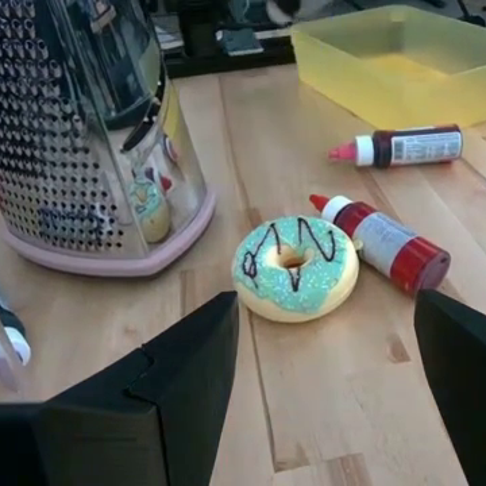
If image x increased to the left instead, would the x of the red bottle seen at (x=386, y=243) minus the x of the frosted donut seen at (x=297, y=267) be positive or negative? negative
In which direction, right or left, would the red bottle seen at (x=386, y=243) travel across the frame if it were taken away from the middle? right
